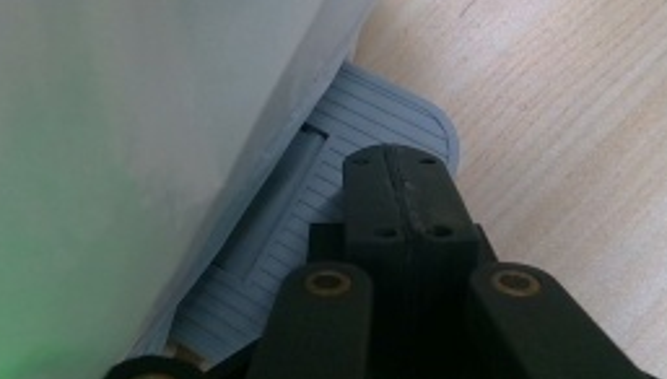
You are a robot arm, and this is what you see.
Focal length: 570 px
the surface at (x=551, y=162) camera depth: 119 mm.
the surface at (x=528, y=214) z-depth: 117 mm.
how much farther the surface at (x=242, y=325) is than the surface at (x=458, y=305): 33 mm.
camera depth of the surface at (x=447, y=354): 80 mm.
